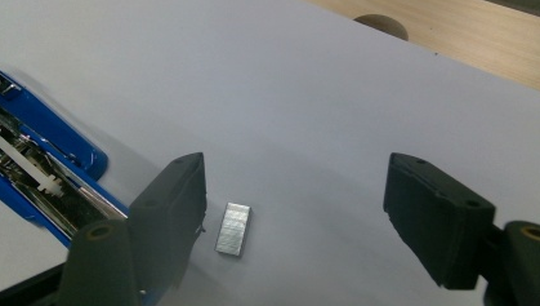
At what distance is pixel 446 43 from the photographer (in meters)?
0.22

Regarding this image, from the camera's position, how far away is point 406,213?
8.4 centimetres

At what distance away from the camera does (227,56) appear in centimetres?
19.8

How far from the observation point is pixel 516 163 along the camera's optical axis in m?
0.15

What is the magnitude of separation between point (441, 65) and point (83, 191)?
0.22 m

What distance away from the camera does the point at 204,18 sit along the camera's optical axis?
0.711 feet

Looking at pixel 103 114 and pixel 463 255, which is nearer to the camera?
pixel 463 255

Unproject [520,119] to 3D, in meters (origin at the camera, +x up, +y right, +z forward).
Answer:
(0.020, 0.145, 0.161)

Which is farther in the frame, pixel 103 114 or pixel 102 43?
pixel 102 43

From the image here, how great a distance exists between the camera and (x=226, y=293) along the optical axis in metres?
0.13

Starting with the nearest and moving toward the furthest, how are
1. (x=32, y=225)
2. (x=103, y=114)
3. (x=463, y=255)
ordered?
(x=463, y=255) < (x=32, y=225) < (x=103, y=114)

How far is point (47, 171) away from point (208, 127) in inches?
3.25

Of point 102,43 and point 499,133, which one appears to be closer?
point 499,133

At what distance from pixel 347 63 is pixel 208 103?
9.6 centimetres

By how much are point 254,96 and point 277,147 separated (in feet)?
0.13

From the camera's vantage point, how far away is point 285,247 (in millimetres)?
139

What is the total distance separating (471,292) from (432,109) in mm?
102

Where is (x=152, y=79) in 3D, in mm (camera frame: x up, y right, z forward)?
(51, -81, 193)

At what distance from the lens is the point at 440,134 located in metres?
0.16

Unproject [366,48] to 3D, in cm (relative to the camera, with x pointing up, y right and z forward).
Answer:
(7.2, 6.7, 19.3)

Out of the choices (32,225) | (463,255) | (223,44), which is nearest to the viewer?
(463,255)

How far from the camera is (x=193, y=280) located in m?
0.14
